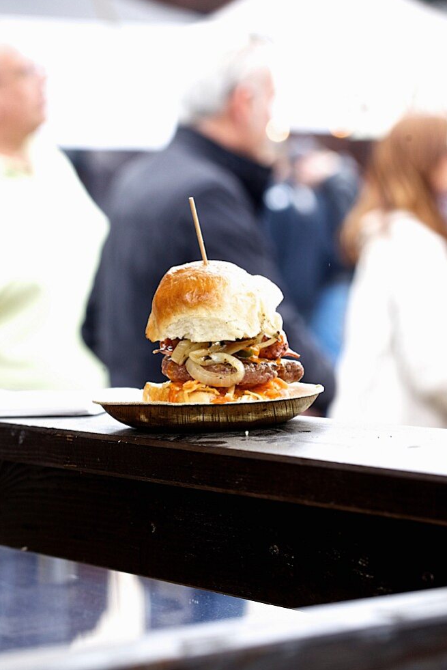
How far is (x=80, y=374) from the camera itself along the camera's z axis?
12.9ft

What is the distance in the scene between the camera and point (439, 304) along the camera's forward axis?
373 centimetres

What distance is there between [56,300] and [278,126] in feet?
6.61

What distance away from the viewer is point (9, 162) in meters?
3.98

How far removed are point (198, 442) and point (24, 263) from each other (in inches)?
89.4

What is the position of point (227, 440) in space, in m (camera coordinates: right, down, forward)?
(0.01, 0.17, 1.63)

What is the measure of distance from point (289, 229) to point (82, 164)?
4.34 ft

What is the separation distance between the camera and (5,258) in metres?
3.70

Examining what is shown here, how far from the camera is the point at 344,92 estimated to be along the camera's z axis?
5.36m

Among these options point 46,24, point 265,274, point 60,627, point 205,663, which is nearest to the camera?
point 205,663

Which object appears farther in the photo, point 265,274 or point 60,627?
point 265,274

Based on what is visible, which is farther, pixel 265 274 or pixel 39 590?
pixel 265 274

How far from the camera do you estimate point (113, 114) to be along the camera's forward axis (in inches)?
191

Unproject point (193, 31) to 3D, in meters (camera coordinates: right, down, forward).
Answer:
(-0.15, -1.50, 5.10)

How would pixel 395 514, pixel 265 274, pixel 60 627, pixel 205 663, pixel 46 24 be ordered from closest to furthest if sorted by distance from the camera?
pixel 205 663 < pixel 395 514 < pixel 60 627 < pixel 265 274 < pixel 46 24

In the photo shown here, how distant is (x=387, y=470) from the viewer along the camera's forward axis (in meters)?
1.34

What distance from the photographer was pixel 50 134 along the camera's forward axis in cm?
463

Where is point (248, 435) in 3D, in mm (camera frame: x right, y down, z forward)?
(40, 162, 1672)

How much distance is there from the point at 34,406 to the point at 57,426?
0.45 ft

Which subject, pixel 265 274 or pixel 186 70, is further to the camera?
pixel 186 70

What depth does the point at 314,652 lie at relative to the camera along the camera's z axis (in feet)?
2.52

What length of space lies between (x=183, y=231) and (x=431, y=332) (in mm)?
962

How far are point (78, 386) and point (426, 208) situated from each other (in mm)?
1483
